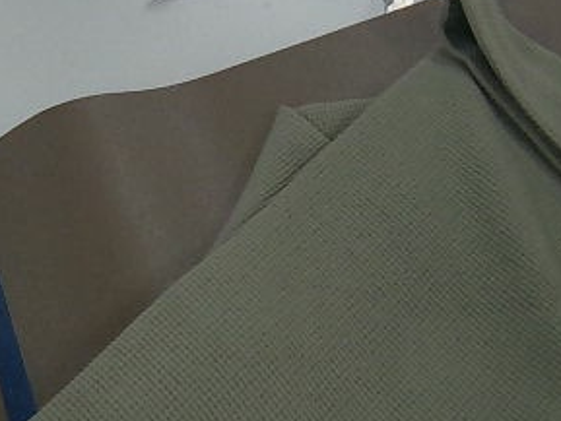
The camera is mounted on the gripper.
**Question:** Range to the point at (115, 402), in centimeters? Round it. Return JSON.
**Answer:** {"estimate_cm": 29}

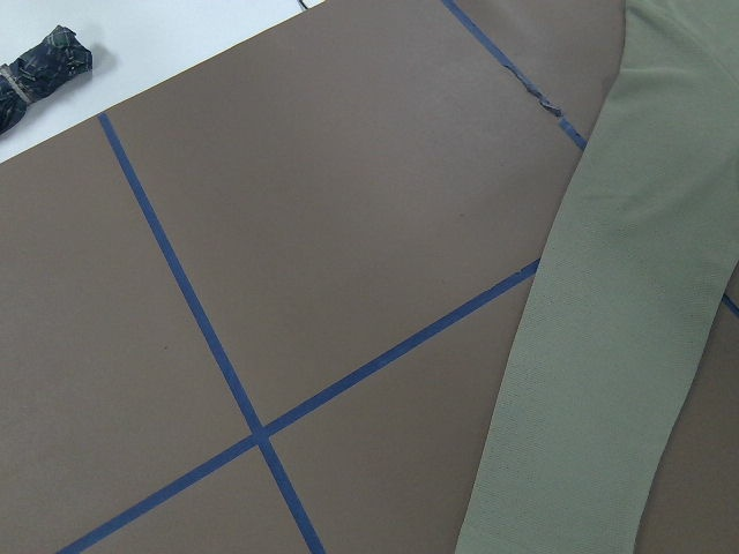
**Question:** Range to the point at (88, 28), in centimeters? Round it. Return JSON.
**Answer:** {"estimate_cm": 78}

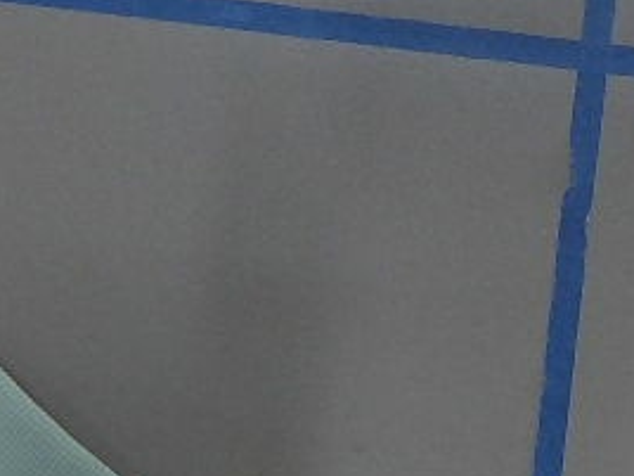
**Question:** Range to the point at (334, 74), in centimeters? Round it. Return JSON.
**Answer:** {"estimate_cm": 37}

